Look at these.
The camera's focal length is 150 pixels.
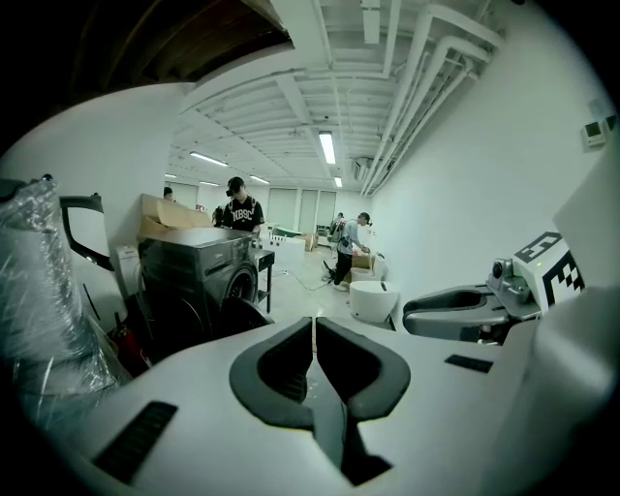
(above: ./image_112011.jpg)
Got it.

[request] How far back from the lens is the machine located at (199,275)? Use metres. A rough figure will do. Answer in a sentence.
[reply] It's 0.5 m away.
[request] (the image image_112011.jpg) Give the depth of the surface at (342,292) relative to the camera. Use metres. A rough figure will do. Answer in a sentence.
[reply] The depth is 2.6 m.
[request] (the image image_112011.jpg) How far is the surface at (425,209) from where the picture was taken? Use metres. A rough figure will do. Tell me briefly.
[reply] 1.4 m, roughly.
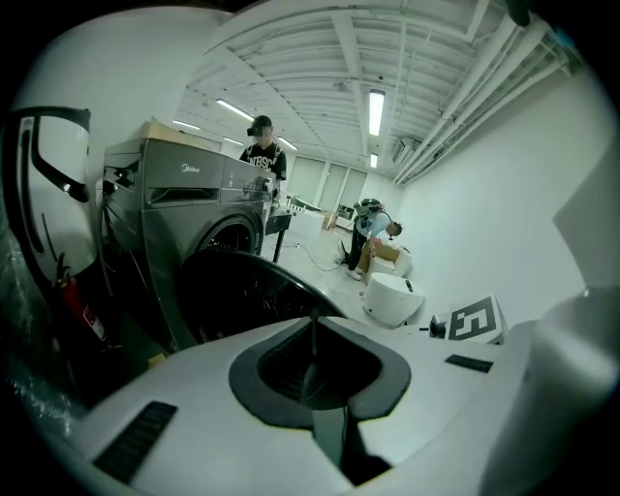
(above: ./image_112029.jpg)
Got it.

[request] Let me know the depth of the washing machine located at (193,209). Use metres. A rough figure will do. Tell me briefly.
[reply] About 0.3 m from the camera.
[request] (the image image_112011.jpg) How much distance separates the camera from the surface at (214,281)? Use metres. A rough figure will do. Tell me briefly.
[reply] Depth: 0.6 m.
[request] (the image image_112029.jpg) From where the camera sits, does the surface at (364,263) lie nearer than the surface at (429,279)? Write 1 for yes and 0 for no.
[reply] 0
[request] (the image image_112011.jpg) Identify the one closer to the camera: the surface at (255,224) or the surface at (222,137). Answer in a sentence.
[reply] The closer one is the surface at (255,224).
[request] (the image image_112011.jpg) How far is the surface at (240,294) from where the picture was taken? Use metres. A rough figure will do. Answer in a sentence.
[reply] The surface at (240,294) sits about 1.0 m away.
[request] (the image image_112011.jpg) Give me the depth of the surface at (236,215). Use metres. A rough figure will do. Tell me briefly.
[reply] 1.6 m or so.
